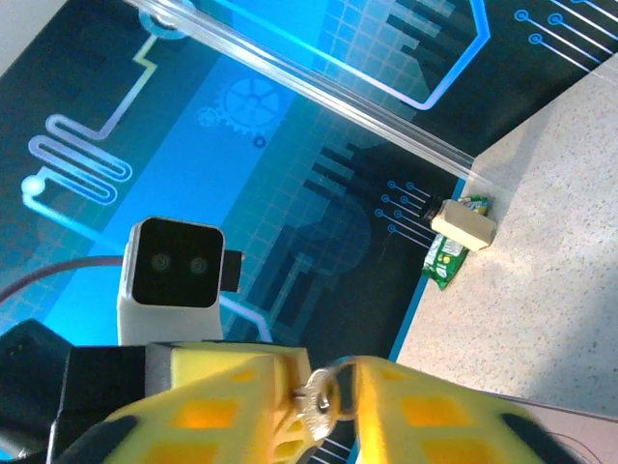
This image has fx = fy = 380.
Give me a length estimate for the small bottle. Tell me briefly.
The true length of the small bottle, not its pixel size, is 4.4 inches.

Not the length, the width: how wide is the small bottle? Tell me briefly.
The width of the small bottle is 2.0 inches.

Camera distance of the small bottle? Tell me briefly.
In camera coordinates, the small bottle has a depth of 21.9 inches.

